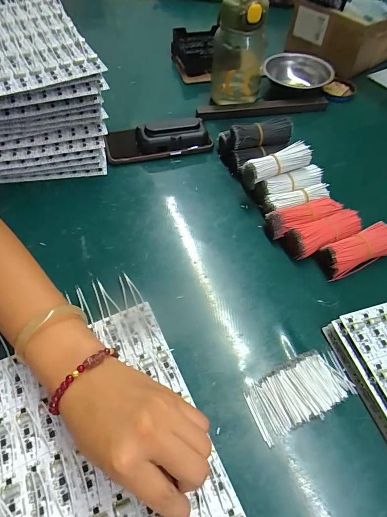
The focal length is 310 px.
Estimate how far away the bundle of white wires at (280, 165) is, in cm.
41.7
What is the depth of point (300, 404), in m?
0.280
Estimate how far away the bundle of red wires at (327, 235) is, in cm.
37.8
